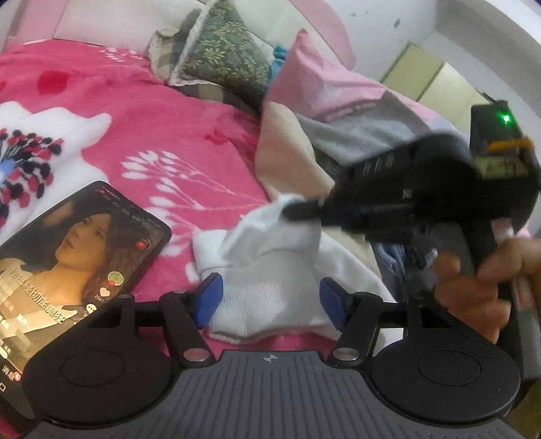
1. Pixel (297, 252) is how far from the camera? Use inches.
6.2 in
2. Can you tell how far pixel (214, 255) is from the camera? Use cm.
16.0 cm
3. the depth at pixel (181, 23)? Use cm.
44.9 cm
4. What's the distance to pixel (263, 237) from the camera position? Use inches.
6.4 in
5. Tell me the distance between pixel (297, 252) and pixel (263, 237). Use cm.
2.3 cm
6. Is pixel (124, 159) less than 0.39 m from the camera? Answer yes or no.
Yes
